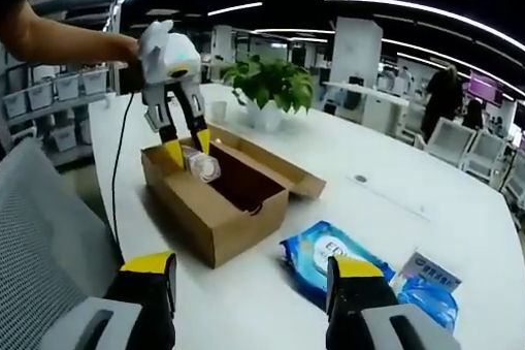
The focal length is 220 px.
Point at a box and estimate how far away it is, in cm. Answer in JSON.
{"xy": [253, 188], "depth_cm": 41.1}
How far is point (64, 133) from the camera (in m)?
1.737
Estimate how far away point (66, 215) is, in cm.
22.4
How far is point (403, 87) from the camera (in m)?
4.084
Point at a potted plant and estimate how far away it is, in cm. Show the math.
Pixel: (275, 86)
Endpoints: (253, 55), (287, 111)
Span in pixels = sqrt((287 - 253)^2 + (111 - 55)^2) = 66 px
Physical span ≈ 24.3 cm
Distance = focal length * physical span / span in pixels = 220 * 24.3 / 66 = 81.0 cm
